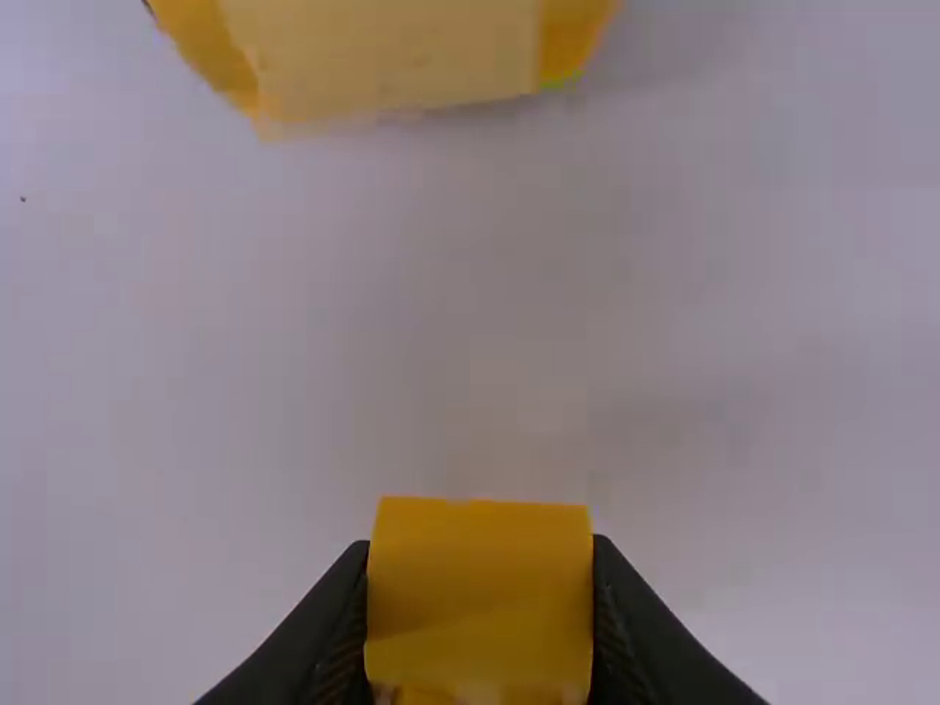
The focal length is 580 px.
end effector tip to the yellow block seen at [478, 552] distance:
0.015 m
